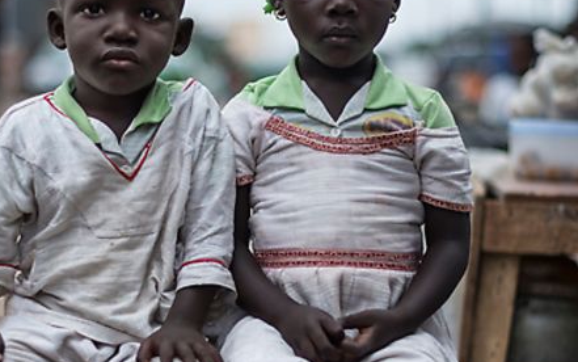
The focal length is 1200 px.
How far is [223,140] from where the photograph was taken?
7.77 ft

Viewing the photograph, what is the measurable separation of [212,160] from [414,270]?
1.52ft

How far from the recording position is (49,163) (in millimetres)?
2267

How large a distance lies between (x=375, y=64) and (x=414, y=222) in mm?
348

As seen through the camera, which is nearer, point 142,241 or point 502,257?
point 142,241

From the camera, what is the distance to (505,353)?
3.26m

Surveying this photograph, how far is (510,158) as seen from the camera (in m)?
3.89

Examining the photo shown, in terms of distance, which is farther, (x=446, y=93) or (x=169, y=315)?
(x=446, y=93)

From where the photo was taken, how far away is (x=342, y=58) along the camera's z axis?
2.41 meters

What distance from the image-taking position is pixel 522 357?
3.32 meters

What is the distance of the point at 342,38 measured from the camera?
2.38 m

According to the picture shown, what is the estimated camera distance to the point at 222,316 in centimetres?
237

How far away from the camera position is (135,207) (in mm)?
2268

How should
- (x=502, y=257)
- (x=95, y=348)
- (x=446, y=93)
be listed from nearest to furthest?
(x=95, y=348) < (x=502, y=257) < (x=446, y=93)

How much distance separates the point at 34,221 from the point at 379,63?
2.61ft

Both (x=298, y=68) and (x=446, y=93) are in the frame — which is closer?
(x=298, y=68)

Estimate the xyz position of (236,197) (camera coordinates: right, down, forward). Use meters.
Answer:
(-0.11, 0.03, 2.40)

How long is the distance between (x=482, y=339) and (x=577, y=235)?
0.37m

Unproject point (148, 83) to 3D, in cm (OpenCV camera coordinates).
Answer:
(-27, -19, 235)

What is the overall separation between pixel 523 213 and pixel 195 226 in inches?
50.6

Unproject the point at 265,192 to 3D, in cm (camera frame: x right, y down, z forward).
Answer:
(-5, 2, 245)

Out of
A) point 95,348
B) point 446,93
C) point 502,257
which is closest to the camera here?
point 95,348

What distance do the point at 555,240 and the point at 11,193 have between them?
1625 mm
